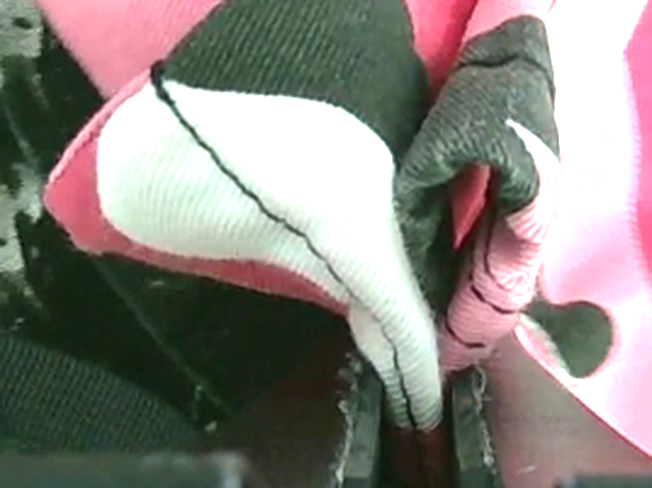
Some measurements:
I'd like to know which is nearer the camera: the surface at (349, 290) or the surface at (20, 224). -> In the comparison between the surface at (349, 290) and the surface at (20, 224), the closer to the camera is the surface at (349, 290).
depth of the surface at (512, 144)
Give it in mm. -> The z-distance from the camera to the surface at (512, 144) is 98 millimeters.
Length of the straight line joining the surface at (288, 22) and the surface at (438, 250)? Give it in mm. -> The actual distance between the surface at (288, 22) and the surface at (438, 250) is close to 31 millimeters.
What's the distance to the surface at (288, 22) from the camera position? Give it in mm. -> The surface at (288, 22) appears at a camera distance of 108 millimeters.
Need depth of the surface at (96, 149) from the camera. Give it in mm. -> In camera coordinates, the surface at (96, 149) has a depth of 109 millimeters.
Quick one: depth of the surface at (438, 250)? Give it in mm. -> The surface at (438, 250) has a depth from the camera of 106 millimeters.
